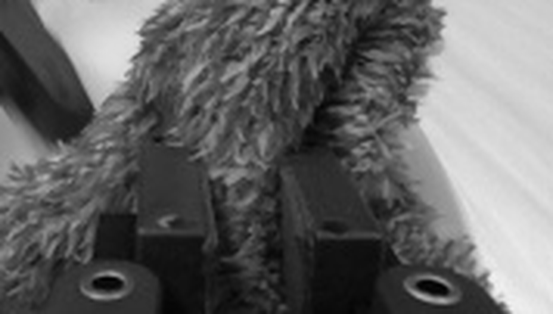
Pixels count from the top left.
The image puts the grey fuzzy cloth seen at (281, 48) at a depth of 3.4in.
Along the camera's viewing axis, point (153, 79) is 3.6in out.
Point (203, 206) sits 3.0in from the camera.
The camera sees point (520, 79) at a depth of 13.4in.
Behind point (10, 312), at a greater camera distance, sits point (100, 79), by 2.6in.
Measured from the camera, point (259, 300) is 3.3in away.
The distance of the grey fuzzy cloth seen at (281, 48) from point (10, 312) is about 2.0in.
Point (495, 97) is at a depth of 13.0in.
